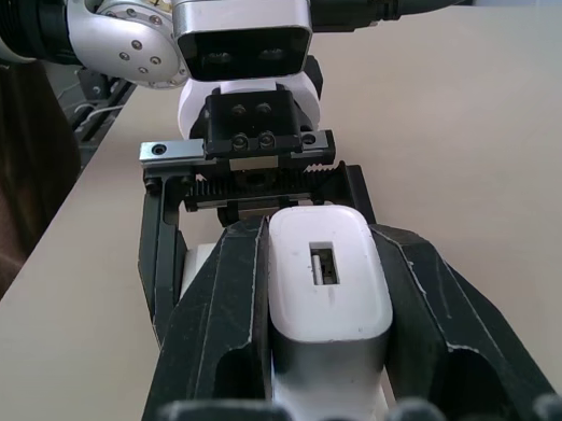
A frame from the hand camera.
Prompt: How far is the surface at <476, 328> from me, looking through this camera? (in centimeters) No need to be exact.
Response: Approximately 6 centimeters.

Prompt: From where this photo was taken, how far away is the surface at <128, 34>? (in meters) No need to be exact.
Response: Approximately 0.22 meters.

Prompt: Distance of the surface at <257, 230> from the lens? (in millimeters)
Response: Approximately 83 millimeters.

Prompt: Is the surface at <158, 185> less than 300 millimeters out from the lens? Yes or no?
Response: Yes.

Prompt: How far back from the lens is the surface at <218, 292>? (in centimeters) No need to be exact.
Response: Approximately 7 centimeters.

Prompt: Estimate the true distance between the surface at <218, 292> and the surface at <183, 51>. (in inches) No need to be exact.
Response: Approximately 4 inches.

